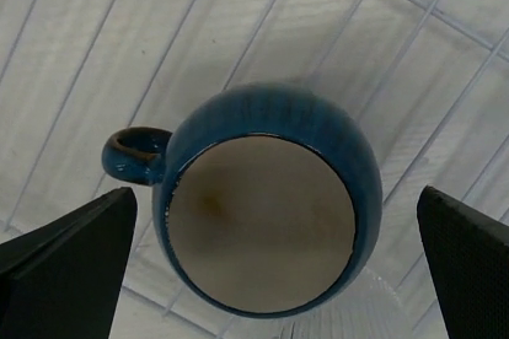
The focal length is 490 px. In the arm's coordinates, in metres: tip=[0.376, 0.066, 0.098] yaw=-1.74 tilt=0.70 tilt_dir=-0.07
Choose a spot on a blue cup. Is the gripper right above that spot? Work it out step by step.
Blue cup: pixel (266, 186)
Going straight down, the gripper lands at: (274, 184)
Error right in the image ≈ -0.003 m
Error up in the image ≈ -0.001 m
Image right, in the arm's axes = (cos(yaw), sin(yaw)) = (cos(-1.74), sin(-1.74)) = (-0.168, -0.986)
Image up, in the arm's axes = (-sin(yaw), cos(yaw)) = (0.986, -0.168)
Move = error right × image right + error up × image up = -0.003 × (-0.168, -0.986) + (-0.001) × (0.986, -0.168) = (0.000, 0.003) m
New position = tip + move = (0.376, 0.066) + (0.000, 0.003) = (0.376, 0.069) m
Length of the move = √(0.000² + 0.003²) = 0.003 m
Lined up (within 0.02 m)? 0.003 < 0.02, so yes
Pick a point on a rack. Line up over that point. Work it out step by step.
Rack: pixel (4, 28)
Going straight down, the gripper lands at: (274, 184)
Error right in the image ≈ -0.140 m
Error up in the image ≈ 0.052 m
Image right, in the arm's axes = (cos(yaw), sin(yaw)) = (cos(-1.74), sin(-1.74)) = (-0.168, -0.986)
Image up, in the arm's axes = (-sin(yaw), cos(yaw)) = (0.986, -0.168)
Move = error right × image right + error up × image up = -0.140 × (-0.168, -0.986) + 0.052 × (0.986, -0.168) = (0.075, 0.129) m
New position = tip + move = (0.376, 0.066) + (0.075, 0.129) = (0.451, 0.195) m
Length of the move = √(0.075² + 0.129²) = 0.149 m
Lined up already (within 0.02 m)? 0.149 ≥ 0.02, so no
